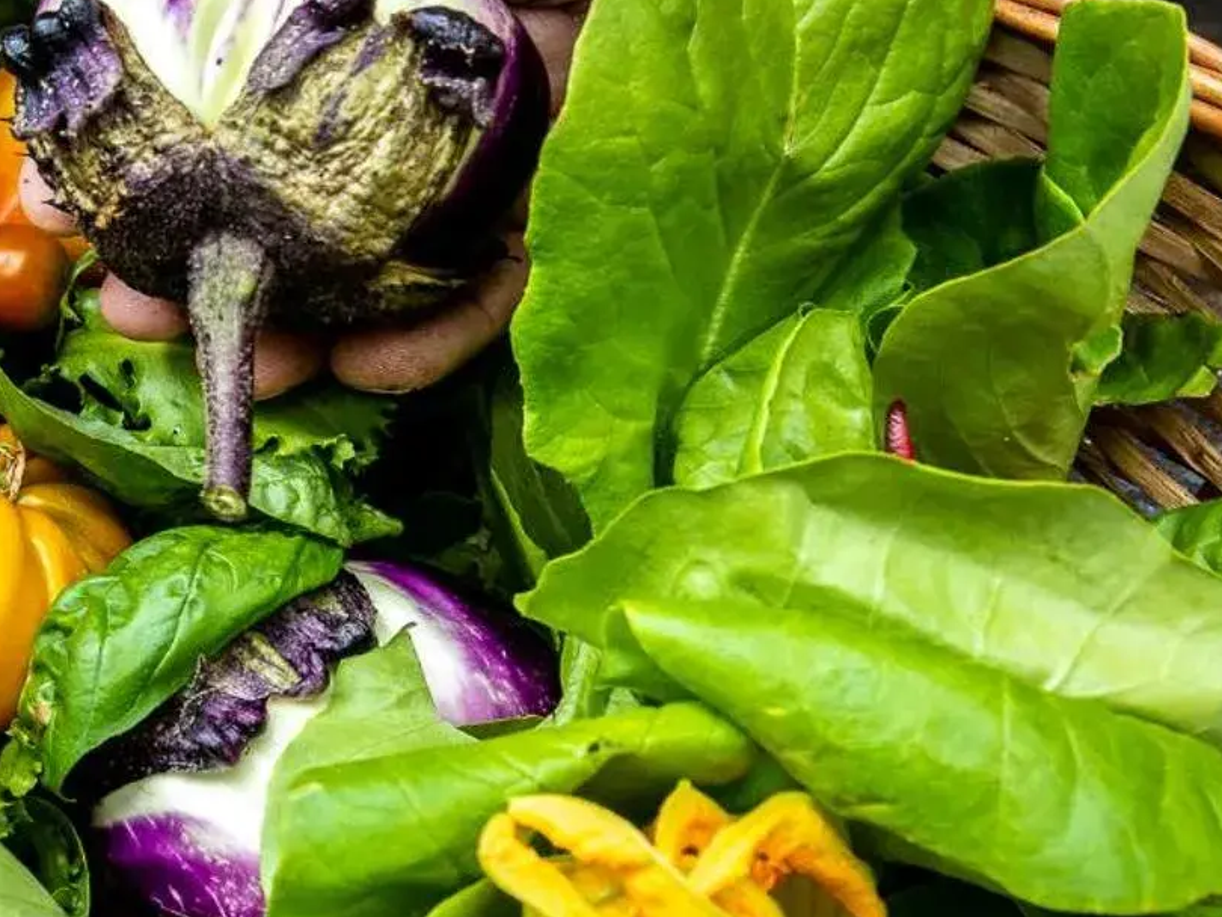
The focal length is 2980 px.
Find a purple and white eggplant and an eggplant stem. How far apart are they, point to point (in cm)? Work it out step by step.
Purple and white eggplant: at (273, 128), depth: about 52.8 cm
Eggplant stem: at (227, 361), depth: about 54.5 cm
Gap across the image: about 4.1 cm
Depth gap = 54.5 - 52.8 = 1.7 cm
Straight-line distance = sqrt(gap across the image^2 + depth gap^2) = sqrt(4.1^2 + 1.7^2) = 4.4 cm
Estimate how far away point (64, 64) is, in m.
0.54
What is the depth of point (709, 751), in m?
0.43
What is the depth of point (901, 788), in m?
0.42
